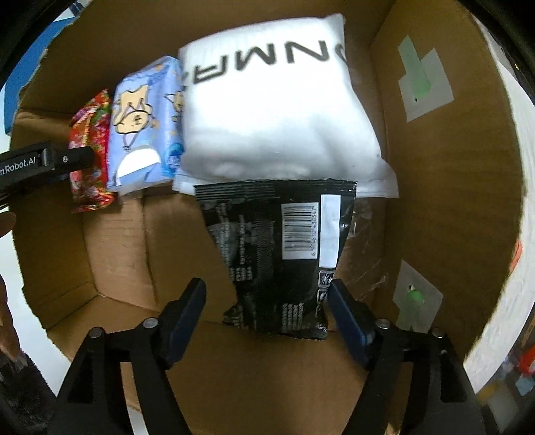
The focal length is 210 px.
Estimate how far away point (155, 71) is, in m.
0.100
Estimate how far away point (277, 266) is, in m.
0.114
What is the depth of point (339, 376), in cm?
10.7
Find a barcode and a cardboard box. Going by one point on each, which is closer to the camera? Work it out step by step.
Barcode: pixel (300, 216), depth ≈ 10.1 cm
Cardboard box: pixel (110, 268), depth ≈ 18.2 cm
Comparison: 10.1 < 18.2
Closer to the camera: barcode
